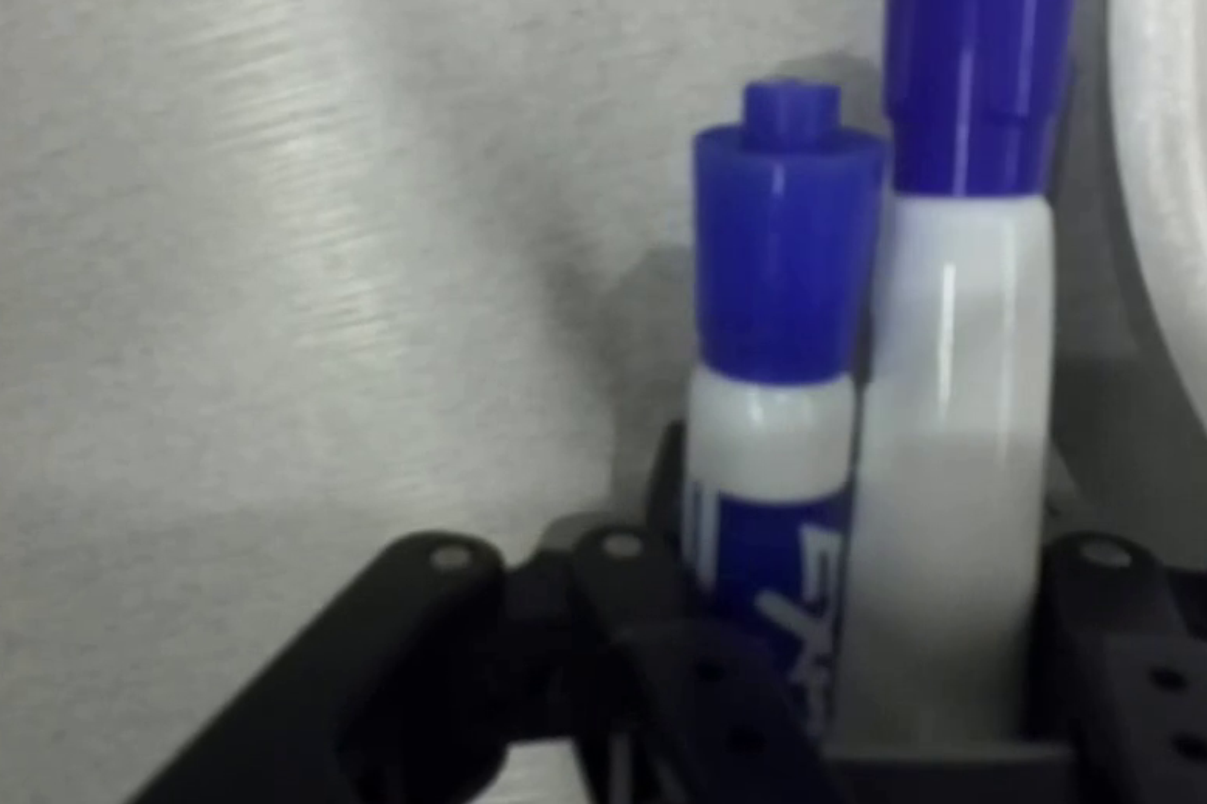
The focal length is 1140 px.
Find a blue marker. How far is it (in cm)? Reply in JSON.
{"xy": [784, 169], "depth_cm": 11.5}
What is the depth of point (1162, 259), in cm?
13.0
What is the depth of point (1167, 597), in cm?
11.5
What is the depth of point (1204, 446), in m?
0.16
